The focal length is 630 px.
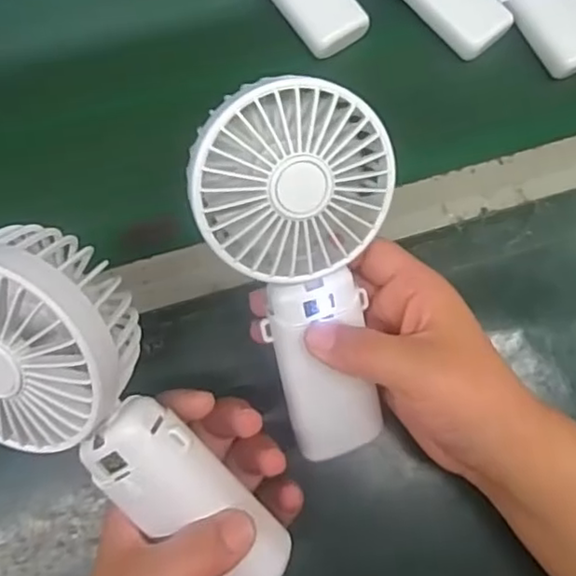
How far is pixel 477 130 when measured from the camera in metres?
0.430

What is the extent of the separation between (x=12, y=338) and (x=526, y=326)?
0.270m

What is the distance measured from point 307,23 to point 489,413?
0.262 m

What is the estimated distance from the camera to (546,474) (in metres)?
0.291

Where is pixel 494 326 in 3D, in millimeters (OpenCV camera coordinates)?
(118, 19, 371)

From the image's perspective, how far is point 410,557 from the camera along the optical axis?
1.174 feet

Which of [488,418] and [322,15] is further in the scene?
[322,15]

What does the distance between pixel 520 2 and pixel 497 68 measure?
0.155 feet

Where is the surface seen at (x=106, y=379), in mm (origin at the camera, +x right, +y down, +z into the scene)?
(-68, 31, 250)

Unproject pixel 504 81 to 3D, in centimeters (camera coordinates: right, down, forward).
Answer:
(15.2, -14.5, 41.8)

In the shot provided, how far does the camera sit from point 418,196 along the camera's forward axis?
390mm

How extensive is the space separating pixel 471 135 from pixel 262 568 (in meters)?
0.296

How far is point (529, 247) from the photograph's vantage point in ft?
1.236

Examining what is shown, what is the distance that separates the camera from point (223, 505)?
28.4cm

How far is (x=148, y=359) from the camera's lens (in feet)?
1.193

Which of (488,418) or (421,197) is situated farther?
(421,197)

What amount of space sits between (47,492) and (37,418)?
4.01 inches

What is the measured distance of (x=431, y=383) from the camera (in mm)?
279

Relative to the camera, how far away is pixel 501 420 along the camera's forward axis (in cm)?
28.8

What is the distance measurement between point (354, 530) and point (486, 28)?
311mm
